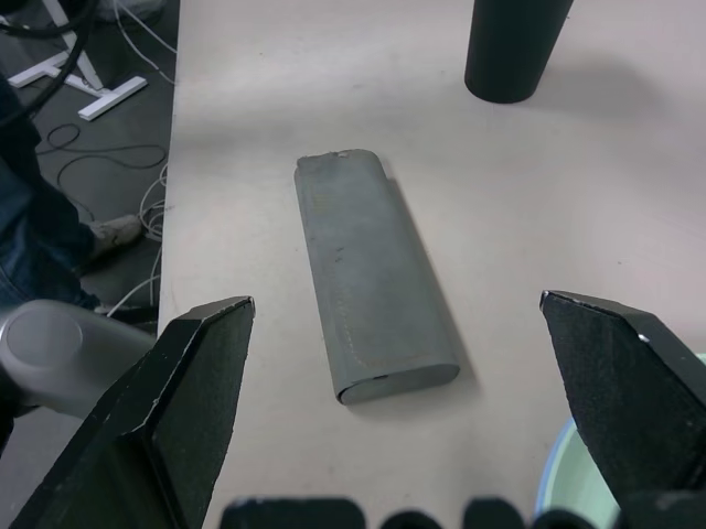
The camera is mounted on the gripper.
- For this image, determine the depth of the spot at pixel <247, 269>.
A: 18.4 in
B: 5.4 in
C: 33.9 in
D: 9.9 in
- D
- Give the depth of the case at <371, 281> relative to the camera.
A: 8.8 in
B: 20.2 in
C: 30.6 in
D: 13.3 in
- A
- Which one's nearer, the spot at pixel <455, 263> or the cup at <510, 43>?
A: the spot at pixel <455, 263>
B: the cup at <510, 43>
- A
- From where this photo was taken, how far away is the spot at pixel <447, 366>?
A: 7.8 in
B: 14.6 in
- A
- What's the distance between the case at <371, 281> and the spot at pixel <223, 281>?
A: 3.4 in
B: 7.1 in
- A
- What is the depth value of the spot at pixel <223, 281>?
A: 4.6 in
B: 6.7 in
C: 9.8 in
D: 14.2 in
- C
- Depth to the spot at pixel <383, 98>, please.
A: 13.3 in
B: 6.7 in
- A
